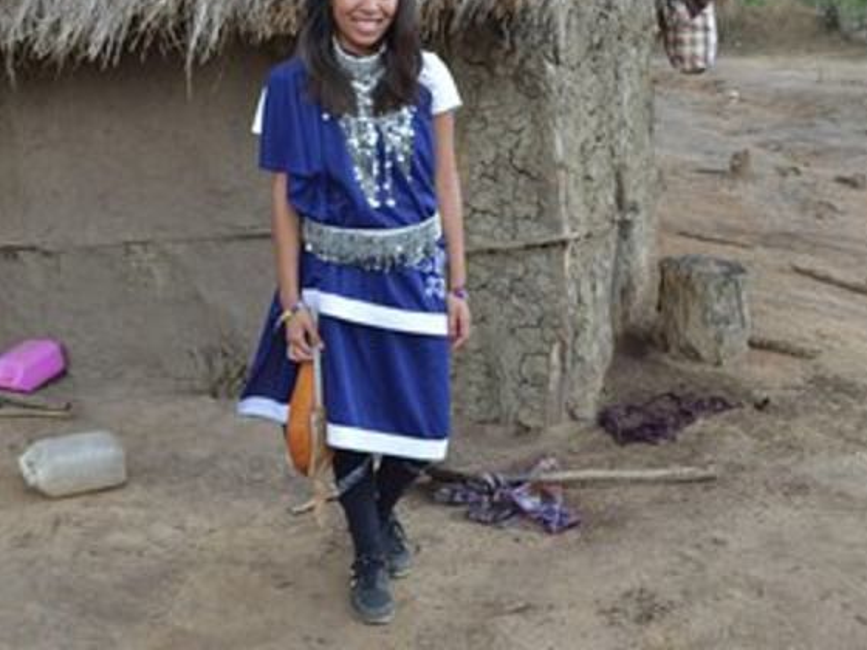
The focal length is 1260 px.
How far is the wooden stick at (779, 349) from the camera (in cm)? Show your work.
Edge pixels: (748, 340), (817, 355)
Actual size ≈ 28.6 cm
Size in pixels = √((817 - 748)² + (355 - 340)²) = 71 px
Distance from the camera = focal length × actual size / size in pixels = 1260 × 28.6 / 71 = 507.5 cm
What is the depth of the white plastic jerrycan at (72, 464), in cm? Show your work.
Edge pixels: (19, 473), (126, 454)
Actual size ≈ 34.0 cm
Size in pixels = √((126 - 19)² + (473 - 454)²) = 109 px
Distance from the camera = focal length × actual size / size in pixels = 1260 × 34.0 / 109 = 393.0 cm
